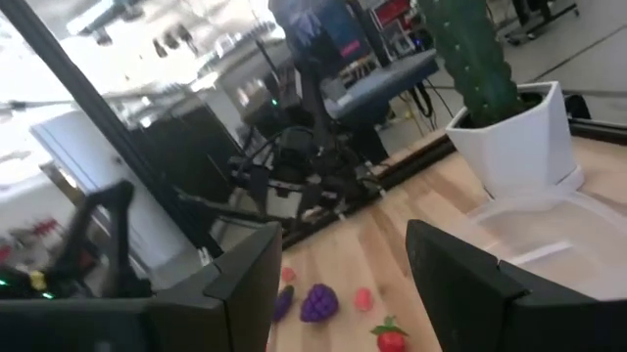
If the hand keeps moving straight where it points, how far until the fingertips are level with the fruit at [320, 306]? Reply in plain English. Depth-wise, along the approach, the fruit at [320, 306] lies in front of the fingers by 27.0 cm.
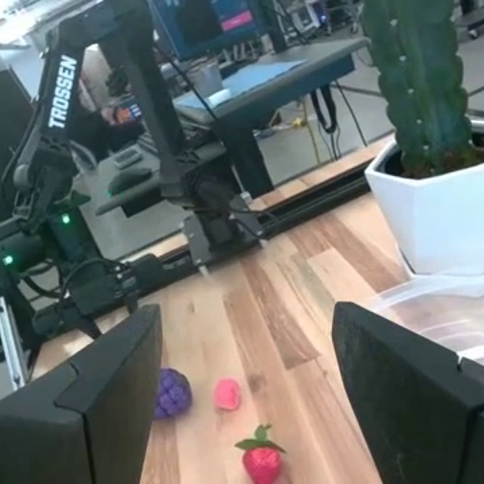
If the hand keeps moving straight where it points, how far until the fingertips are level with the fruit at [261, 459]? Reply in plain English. Depth-wise, along the approach, the fruit at [261, 459] lies in front of the fingers by 17.8 cm.
